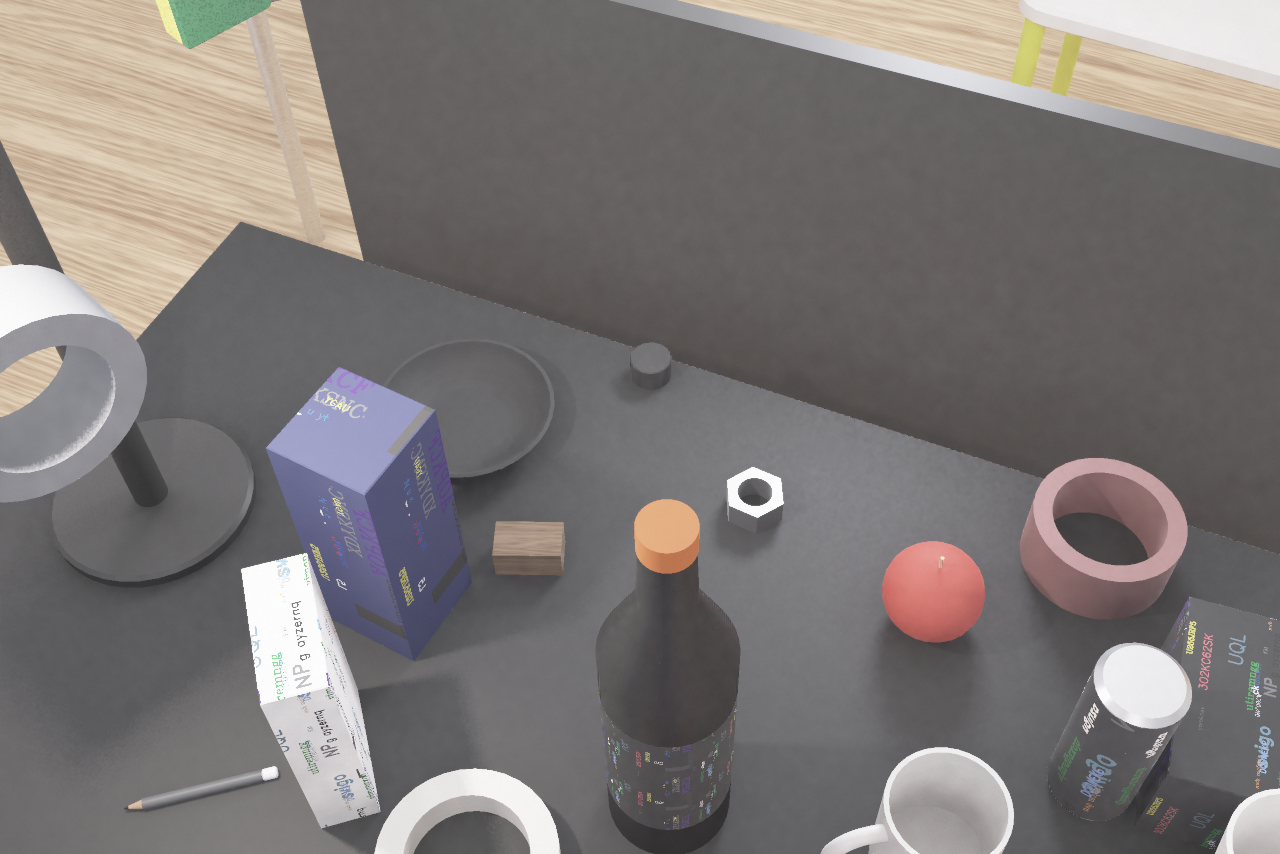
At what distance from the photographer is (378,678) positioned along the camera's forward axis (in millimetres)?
939

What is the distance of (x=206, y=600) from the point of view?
98.0 cm

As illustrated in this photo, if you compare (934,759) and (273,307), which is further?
(273,307)

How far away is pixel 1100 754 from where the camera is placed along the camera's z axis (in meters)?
0.805

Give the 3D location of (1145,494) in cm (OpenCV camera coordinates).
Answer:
(34.7, 4.6, 96.8)

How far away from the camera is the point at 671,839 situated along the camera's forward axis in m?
0.840

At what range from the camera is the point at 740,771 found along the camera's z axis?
894 millimetres

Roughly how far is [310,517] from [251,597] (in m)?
0.084

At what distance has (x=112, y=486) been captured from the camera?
102.5 cm

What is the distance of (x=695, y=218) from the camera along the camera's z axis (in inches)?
47.72

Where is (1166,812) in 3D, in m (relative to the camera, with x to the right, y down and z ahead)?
(0.314, 0.230, 0.840)

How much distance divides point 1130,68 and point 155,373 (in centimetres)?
186.4

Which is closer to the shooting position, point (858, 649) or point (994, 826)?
point (994, 826)

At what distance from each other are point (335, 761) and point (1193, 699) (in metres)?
0.506

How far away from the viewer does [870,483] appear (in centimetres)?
103.1

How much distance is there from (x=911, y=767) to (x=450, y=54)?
70.6 centimetres

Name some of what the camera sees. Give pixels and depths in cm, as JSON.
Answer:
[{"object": "cylinder", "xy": [650, 366], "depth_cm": 107.8}, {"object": "bottle", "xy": [668, 692], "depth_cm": 70.7}]

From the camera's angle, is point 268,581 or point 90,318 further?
point 268,581
